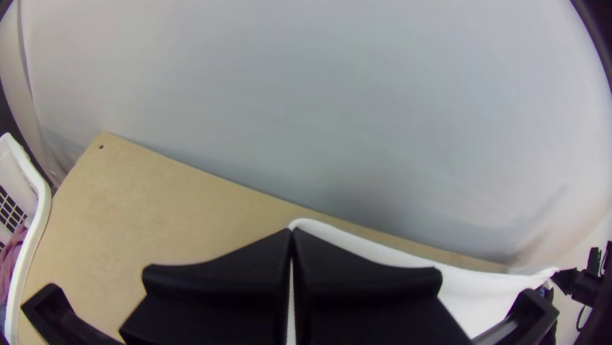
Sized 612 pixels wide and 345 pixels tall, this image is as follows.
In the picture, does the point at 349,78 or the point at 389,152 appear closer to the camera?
the point at 349,78

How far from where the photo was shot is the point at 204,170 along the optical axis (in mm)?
269

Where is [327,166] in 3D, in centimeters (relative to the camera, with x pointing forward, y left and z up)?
(23.9, -4.1, 1.1)

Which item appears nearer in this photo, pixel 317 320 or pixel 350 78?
pixel 317 320

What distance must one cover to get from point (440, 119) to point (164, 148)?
31.6 centimetres

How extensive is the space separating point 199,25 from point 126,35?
8.9cm

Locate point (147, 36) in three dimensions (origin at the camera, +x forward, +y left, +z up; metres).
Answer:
(0.141, 0.134, 0.131)

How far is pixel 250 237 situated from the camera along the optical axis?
0.712 feet

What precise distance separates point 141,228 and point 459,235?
0.491 m

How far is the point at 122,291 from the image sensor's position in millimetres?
140

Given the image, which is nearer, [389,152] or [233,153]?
[389,152]

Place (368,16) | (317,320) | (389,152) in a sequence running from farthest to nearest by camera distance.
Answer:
(389,152)
(368,16)
(317,320)

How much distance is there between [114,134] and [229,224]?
219mm

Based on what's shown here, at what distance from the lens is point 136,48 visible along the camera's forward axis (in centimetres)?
14.9

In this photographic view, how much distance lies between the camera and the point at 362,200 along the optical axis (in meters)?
0.274

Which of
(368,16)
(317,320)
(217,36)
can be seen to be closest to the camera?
(317,320)

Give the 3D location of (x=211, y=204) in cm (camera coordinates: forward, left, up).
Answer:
(22.6, 8.5, -3.0)

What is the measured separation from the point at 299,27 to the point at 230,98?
0.297ft

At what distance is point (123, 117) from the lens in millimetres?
216

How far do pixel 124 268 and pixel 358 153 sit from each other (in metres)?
0.266

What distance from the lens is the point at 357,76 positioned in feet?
0.529

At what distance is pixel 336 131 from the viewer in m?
0.205

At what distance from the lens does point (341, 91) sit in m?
0.173
